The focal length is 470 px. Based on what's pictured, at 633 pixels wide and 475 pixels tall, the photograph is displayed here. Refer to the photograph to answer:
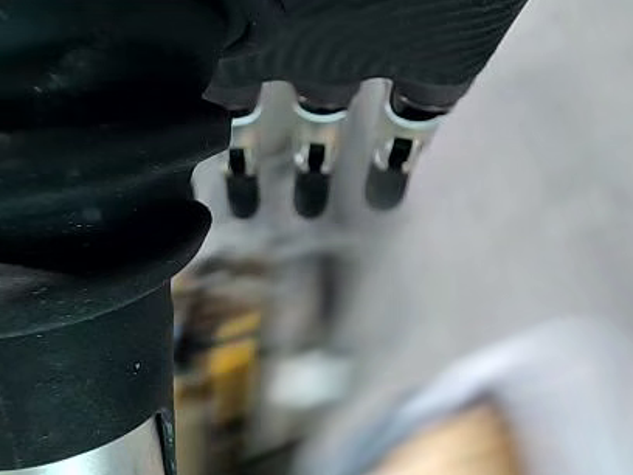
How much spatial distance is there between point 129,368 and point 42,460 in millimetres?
18

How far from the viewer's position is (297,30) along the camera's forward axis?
0.075m

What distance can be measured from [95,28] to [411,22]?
0.050 metres

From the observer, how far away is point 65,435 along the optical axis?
61 mm

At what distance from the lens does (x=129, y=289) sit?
0.056 meters

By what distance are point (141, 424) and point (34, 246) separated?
0.035 m

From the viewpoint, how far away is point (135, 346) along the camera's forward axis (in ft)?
0.210

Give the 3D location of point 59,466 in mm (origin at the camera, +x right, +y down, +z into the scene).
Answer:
(-38, 34, 63)

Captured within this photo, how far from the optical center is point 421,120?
0.143 meters

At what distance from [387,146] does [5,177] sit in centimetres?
12.8

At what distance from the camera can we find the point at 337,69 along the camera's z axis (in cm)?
8.7

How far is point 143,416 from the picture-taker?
0.069m

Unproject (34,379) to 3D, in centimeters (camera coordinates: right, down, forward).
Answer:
(-3.7, 1.9, 5.6)

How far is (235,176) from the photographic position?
180 millimetres

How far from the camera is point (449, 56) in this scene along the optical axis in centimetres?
8.8

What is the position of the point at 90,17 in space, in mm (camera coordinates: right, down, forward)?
(-21, -21, 44)
